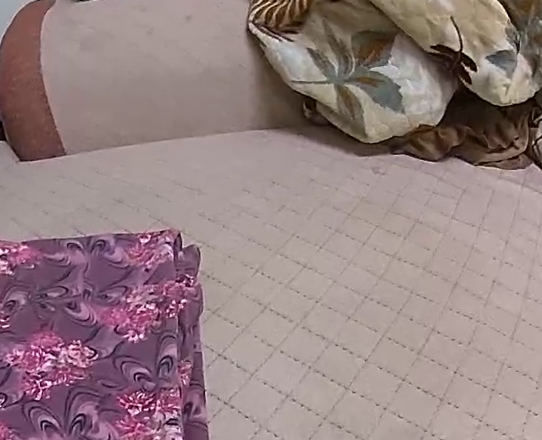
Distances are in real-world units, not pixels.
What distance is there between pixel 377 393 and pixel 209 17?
58.8cm

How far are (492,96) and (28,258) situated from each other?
537 mm

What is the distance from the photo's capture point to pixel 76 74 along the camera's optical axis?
0.724 m

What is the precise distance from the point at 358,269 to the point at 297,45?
35.8 centimetres

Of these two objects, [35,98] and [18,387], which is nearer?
[18,387]

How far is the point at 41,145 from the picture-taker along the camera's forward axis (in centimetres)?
74.8

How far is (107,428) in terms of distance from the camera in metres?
0.302

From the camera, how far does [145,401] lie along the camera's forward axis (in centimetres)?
32.7

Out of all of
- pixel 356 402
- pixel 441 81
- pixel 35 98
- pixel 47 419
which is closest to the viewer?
pixel 47 419

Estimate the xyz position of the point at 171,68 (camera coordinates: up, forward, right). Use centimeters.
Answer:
(22.4, 73.3, -12.9)

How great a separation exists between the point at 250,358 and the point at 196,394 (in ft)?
0.195

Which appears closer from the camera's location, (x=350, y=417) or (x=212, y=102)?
(x=350, y=417)

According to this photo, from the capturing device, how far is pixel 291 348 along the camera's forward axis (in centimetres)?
40.6

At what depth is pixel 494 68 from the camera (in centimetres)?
56.6

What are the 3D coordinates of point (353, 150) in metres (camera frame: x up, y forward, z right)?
(0.095, 0.694, 0.113)

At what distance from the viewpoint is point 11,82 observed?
2.398ft

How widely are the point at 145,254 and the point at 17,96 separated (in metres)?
0.459

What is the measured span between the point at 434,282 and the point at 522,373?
0.122 meters

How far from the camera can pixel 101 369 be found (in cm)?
34.4

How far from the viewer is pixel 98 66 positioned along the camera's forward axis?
2.380 ft

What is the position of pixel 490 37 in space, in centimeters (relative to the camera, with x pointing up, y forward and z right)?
(22.7, 56.2, 27.3)

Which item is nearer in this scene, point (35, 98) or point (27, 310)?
point (27, 310)

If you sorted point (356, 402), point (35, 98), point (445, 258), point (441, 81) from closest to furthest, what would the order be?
1. point (356, 402)
2. point (445, 258)
3. point (441, 81)
4. point (35, 98)
